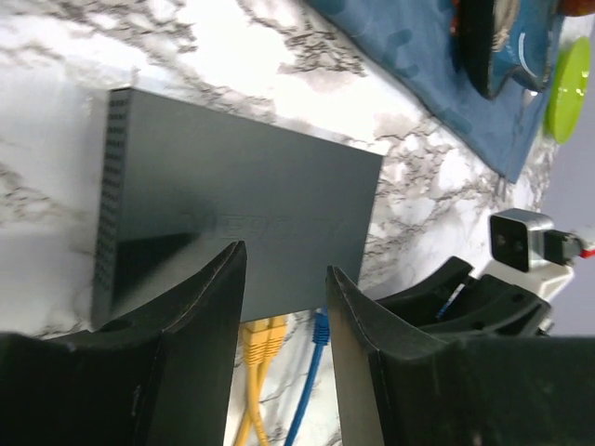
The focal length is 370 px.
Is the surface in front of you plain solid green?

No, it is white with a brownish-grey marbled pattern.

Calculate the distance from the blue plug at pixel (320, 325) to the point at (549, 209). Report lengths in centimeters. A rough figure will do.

62 cm

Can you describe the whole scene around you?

A large, flat black box with rows of small openings along its left side lies on a white and brownish-grey marbled surface, and my two dark fingers reach in from the bottom. Yellow and blue cables come out below the box, and a black device sits to its right. At the top right there is a blue cloth with dark items on it and a bright green round object beside it.

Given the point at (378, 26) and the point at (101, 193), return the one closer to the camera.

the point at (101, 193)

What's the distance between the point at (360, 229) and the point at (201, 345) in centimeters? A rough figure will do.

17 cm

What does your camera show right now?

My dark gripper fingers are over a black rectangular box on a marbled surface, with yellow and blue cables, a blue cloth and a few other objects nearby.

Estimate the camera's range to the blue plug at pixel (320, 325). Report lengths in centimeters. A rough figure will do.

25 cm

